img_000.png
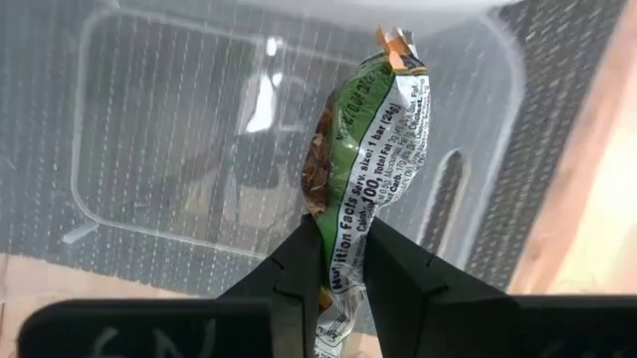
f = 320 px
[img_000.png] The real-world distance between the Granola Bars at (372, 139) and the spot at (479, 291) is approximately 4.1 centimeters.
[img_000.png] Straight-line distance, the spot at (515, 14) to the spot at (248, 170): 16.3 centimeters.
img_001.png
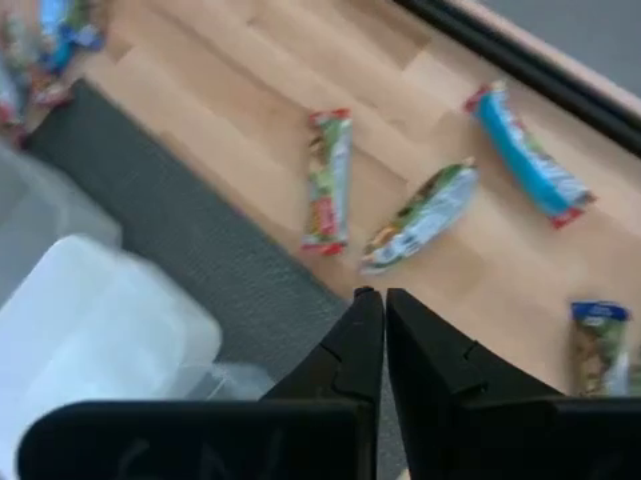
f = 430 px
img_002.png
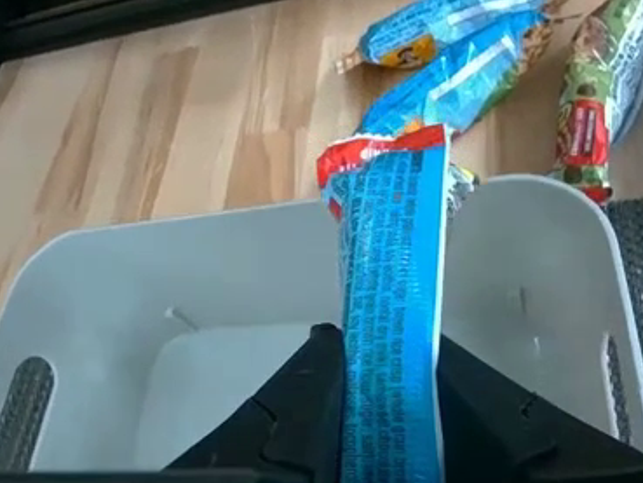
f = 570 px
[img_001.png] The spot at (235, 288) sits 38.9 centimeters from the camera.
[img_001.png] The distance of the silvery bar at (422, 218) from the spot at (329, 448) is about 32.1 centimeters.
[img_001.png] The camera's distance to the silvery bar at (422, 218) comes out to 34.3 centimeters.
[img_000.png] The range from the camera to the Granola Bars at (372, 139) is 8.2 centimeters.
